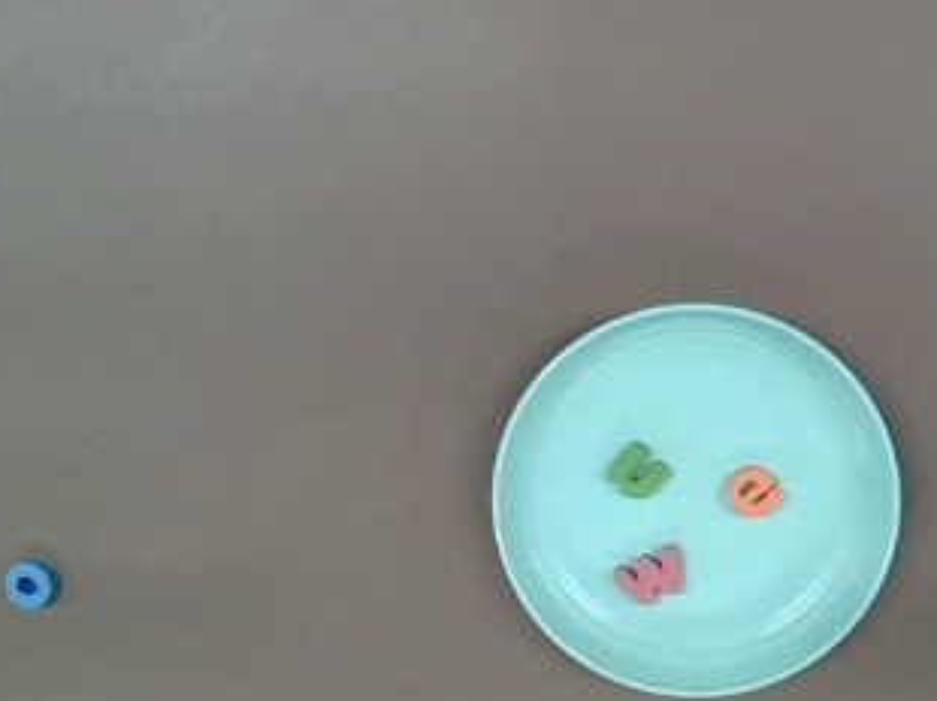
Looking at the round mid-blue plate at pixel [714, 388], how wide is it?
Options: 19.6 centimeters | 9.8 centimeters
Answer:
19.6 centimeters
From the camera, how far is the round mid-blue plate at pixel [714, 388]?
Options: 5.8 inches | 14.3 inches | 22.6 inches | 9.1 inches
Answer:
22.6 inches
